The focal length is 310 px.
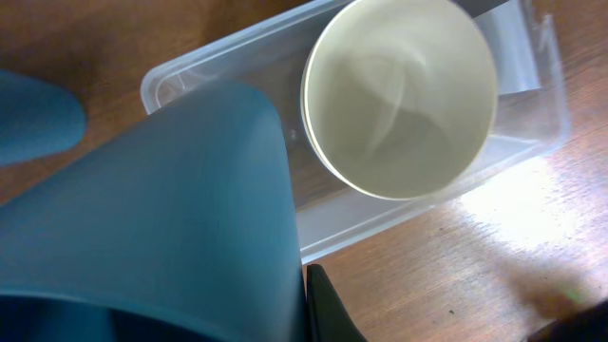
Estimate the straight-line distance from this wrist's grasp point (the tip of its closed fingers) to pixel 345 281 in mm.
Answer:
297

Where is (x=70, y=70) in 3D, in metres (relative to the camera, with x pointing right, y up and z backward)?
(-0.234, 0.101, -0.305)

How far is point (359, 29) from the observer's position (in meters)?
0.274

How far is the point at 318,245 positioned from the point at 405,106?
0.539 feet

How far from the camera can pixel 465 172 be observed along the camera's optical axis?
0.261m

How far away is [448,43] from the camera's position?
263 millimetres

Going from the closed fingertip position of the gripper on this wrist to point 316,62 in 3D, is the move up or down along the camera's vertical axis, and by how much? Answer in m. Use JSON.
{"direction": "up", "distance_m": 0.126}

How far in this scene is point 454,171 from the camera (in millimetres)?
264

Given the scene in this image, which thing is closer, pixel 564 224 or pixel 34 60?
pixel 34 60

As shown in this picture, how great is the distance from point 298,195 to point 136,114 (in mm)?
192

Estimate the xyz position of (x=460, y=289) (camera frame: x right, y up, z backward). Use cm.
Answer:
(19.8, -15.0, -39.0)

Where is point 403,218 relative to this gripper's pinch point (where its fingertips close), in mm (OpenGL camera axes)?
(84, -6, -164)

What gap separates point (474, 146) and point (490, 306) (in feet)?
0.844

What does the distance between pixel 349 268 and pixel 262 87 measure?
231 mm

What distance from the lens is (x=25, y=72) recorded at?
0.302m

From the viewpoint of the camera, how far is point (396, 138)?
1.038 feet

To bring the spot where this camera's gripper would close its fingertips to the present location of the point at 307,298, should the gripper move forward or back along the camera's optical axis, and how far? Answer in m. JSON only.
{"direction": "back", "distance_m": 0.019}

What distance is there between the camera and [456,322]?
15.62 inches

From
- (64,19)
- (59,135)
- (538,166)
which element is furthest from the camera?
(538,166)

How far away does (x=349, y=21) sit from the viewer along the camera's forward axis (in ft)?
0.834

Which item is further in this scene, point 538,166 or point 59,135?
point 538,166

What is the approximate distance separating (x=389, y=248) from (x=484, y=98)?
196 mm

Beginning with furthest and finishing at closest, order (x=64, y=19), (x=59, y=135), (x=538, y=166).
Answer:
1. (x=538, y=166)
2. (x=64, y=19)
3. (x=59, y=135)

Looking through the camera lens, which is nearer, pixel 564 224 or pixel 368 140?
pixel 368 140

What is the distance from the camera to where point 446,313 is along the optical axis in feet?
1.291

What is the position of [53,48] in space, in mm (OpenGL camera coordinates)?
(-248, 121, -301)

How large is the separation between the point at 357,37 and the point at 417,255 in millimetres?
259
